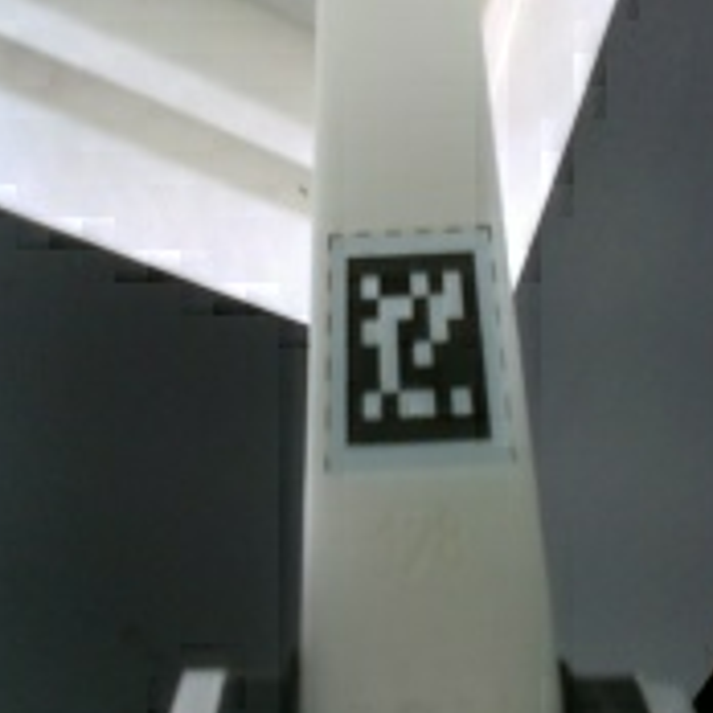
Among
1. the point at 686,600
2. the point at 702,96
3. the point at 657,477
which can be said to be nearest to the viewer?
the point at 702,96

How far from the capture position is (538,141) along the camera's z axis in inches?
6.17

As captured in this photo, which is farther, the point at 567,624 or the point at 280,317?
the point at 567,624

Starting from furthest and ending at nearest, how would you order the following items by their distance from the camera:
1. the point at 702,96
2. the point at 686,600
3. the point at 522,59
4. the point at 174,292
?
1. the point at 686,600
2. the point at 174,292
3. the point at 702,96
4. the point at 522,59

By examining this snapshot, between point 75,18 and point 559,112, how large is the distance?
0.114m

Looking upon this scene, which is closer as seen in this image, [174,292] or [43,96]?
[43,96]

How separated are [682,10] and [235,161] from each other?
121mm

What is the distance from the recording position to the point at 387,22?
0.111m

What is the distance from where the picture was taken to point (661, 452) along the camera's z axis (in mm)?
240

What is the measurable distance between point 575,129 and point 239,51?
0.316 feet

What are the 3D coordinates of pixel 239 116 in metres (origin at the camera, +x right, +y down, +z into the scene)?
(-0.028, -0.032, 0.157)

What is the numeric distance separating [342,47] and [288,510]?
0.158 m

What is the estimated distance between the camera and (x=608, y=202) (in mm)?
197

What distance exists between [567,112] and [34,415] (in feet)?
0.618

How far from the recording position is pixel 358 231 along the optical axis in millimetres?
98

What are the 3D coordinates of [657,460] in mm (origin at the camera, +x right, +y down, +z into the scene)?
(114, 22, 242)

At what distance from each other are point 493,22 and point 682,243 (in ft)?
0.303

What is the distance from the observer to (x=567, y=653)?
29.3 centimetres

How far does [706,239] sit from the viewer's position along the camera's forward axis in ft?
0.663

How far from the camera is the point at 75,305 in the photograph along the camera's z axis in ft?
0.703

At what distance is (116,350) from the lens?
222mm

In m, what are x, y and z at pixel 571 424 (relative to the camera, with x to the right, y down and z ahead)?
(0.079, 0.014, 0.235)

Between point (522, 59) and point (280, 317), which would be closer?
point (522, 59)
